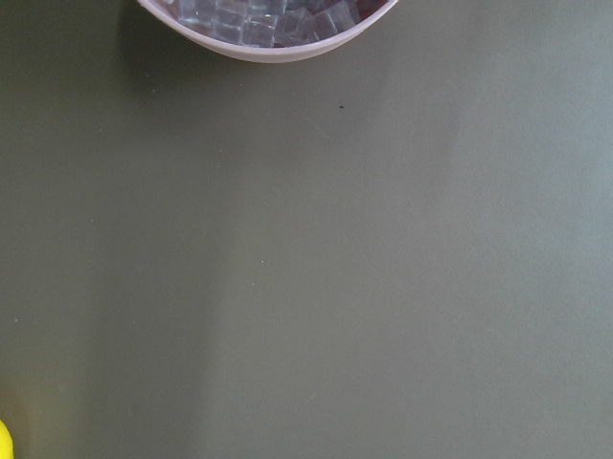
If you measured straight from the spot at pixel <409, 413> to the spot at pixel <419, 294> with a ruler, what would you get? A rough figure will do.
Roughly 9 centimeters

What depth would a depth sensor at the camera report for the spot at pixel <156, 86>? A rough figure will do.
Roughly 33 centimeters

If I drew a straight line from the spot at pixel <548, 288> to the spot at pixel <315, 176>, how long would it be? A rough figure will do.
Roughly 20 centimeters

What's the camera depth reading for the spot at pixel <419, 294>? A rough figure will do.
Roughly 34 centimeters

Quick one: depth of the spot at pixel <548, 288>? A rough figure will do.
Roughly 35 centimeters

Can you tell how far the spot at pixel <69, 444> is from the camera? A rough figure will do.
Roughly 34 centimeters

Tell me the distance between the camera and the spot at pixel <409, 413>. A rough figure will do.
Roughly 35 centimeters

